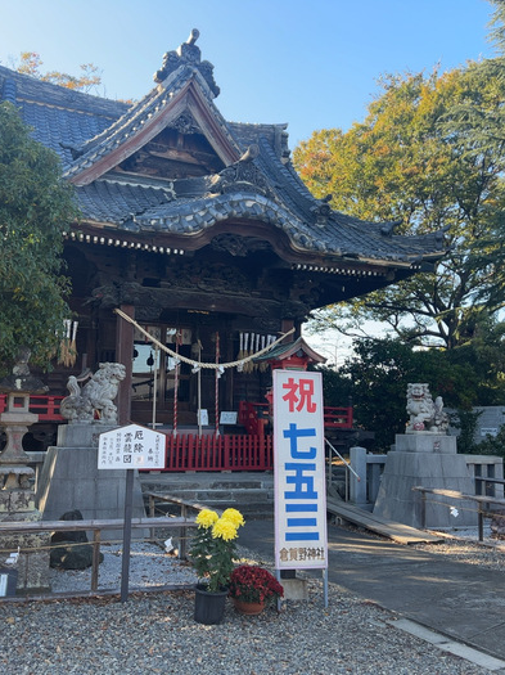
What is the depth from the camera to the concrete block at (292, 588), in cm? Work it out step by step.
Opposite edges: (279, 582), (306, 582)
True size parallel to the image plane ~ 29.6 cm
Size in pixels = 306 - 279 = 27 px
Focal length ~ 620 px
Distance from the camera = focal length * true size / size in pixels = 620 * 29.6 / 27 = 679.7 cm
